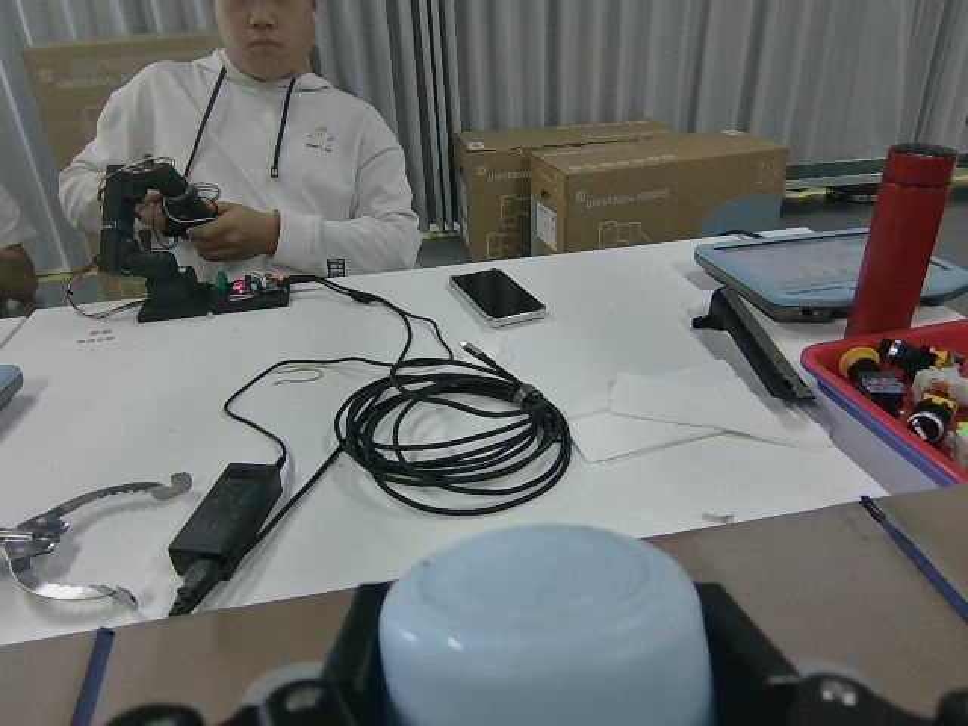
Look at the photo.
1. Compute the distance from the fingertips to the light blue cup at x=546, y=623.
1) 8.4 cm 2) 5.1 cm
2
